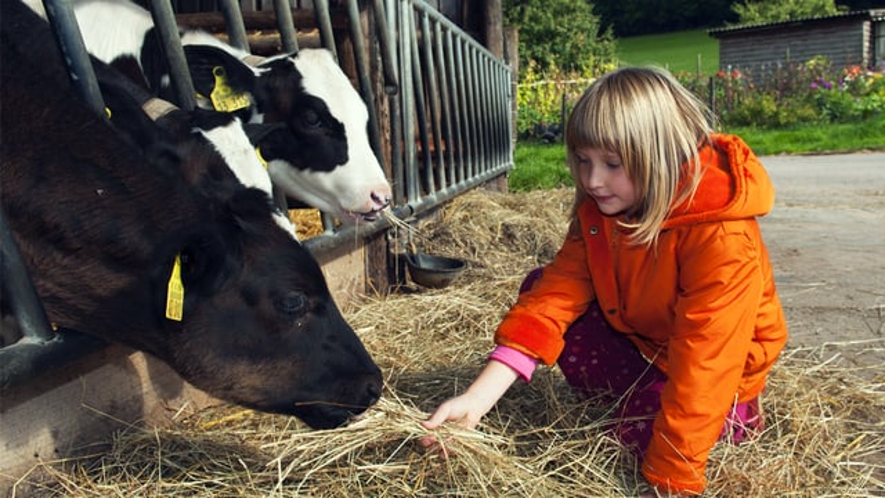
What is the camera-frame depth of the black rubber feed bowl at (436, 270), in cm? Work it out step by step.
Edges: (405, 259), (466, 267)
True size across the view ≈ 34.3 cm
Size in pixels = √((466 − 405)² + (267 − 259)²) = 62 px
Focal length ≈ 780 px
Distance = focal length × true size ÷ size in pixels = 780 × 34.3 ÷ 62 = 431.5 cm
